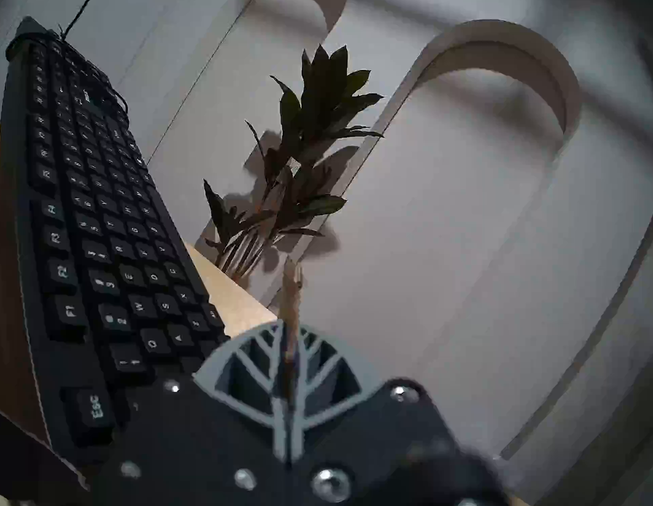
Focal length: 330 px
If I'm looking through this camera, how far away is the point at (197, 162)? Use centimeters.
about 201.3 centimeters
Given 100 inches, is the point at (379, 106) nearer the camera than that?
yep
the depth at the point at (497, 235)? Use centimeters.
about 159.2 centimeters
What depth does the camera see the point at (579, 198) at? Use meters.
about 1.338 meters
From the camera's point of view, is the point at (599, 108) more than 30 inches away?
yep
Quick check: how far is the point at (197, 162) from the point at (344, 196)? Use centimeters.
about 99.5 centimeters
